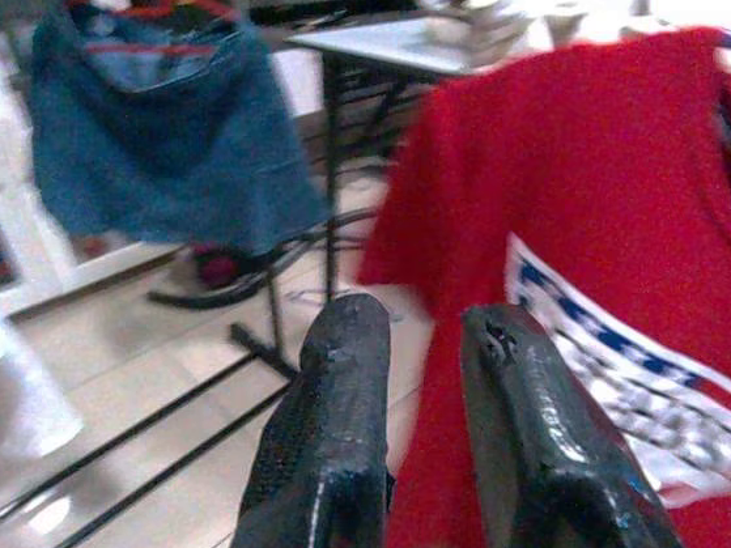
From the viewpoint of this photo, the surface at (192,62) is 71.2 centimeters away.
From the viewpoint of this photo, the surface at (67,487) is 90.5 centimeters away.
From the viewpoint of this photo, the surface at (60,13) is 64.8 centimeters away.
From the viewpoint of this photo, the surface at (321,216) is 86.4 centimeters away.
From the viewpoint of this photo, the surface at (326,421) is 6.5 centimeters away.
From the viewpoint of this photo, the surface at (255,470) is 6.8 centimeters away.
Seen from the camera, the surface at (260,160) lies at a depth of 78.6 centimeters.
Taking depth into account, the surface at (67,487) and the surface at (60,13) are 73.8 centimeters apart.
